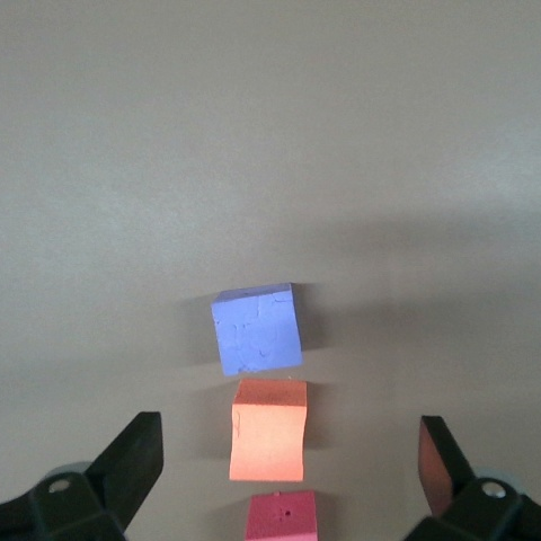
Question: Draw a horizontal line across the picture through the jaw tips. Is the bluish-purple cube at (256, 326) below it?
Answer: No

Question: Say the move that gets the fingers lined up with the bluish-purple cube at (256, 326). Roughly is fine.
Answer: Left by 4 cm / up by 1 cm

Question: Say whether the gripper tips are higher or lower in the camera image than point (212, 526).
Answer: Higher

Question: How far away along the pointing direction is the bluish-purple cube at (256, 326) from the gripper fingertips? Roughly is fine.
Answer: Approx. 17 cm

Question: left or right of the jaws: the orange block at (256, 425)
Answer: Left

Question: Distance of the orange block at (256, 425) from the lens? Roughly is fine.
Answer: Approx. 16 cm

